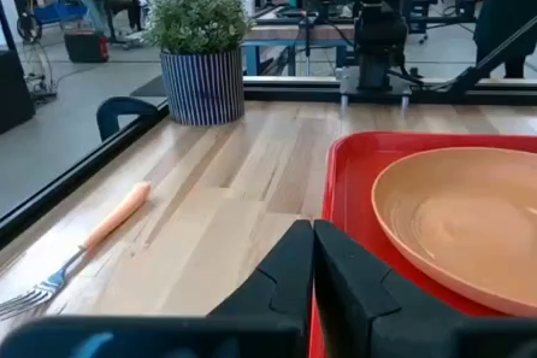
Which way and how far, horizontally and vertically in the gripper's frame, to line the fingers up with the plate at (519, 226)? right 0.218 m, down 0.120 m
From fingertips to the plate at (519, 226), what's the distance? 0.342 m
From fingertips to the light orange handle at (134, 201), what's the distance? 0.363 m
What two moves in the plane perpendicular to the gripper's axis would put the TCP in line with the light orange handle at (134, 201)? left 0.172 m, down 0.123 m
